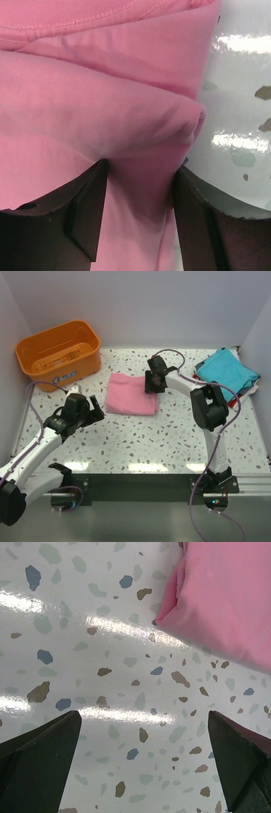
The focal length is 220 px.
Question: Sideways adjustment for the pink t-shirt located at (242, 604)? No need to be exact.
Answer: right: 11 cm

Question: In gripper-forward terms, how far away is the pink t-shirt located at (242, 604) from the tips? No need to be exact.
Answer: 15 cm

